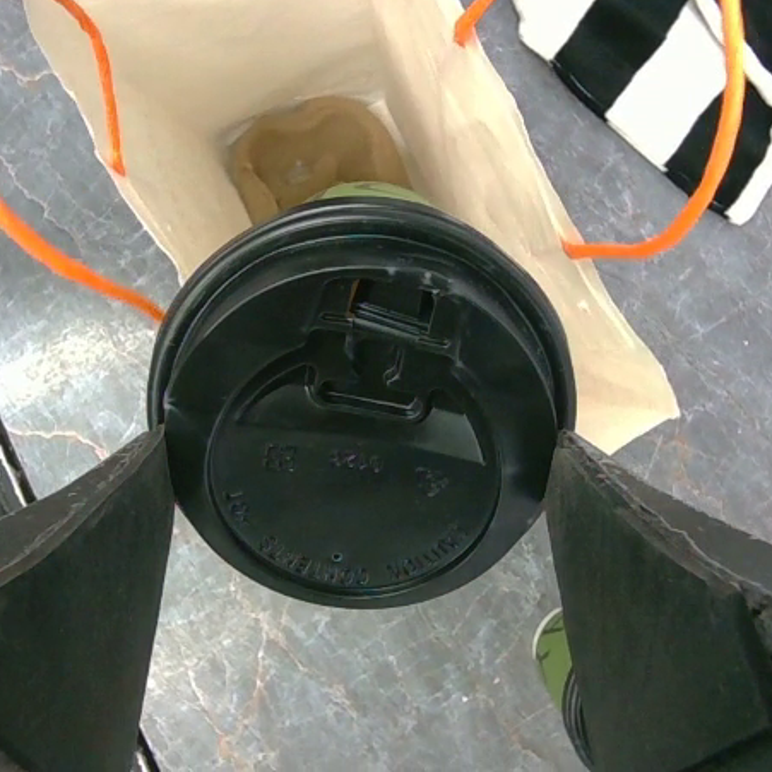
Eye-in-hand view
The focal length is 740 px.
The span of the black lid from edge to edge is 8.3 cm.
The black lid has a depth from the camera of 14.0 cm.
